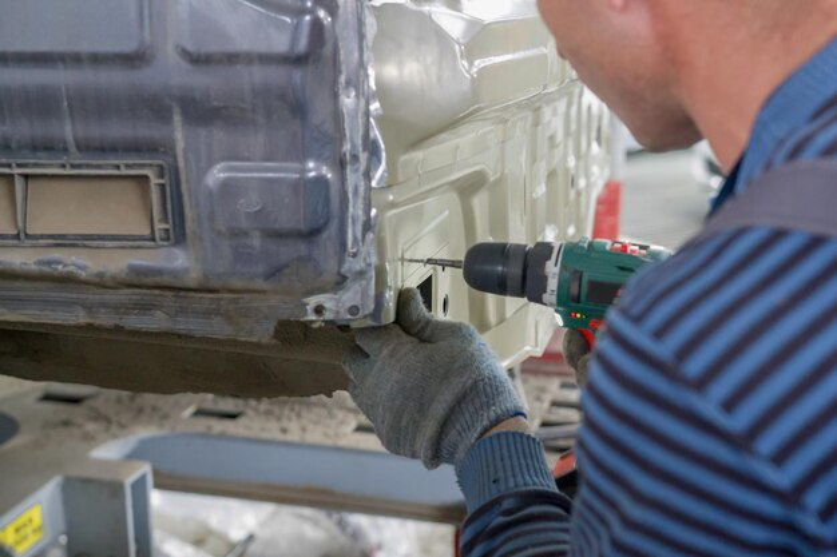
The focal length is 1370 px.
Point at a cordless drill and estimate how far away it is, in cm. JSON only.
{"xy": [558, 274], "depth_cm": 127.4}
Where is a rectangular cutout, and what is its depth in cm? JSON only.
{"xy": [88, 206], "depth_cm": 119.8}
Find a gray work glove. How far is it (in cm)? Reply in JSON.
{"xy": [428, 385], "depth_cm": 121.5}
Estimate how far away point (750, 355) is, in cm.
78.4
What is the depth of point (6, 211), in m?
1.211
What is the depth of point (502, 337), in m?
1.671
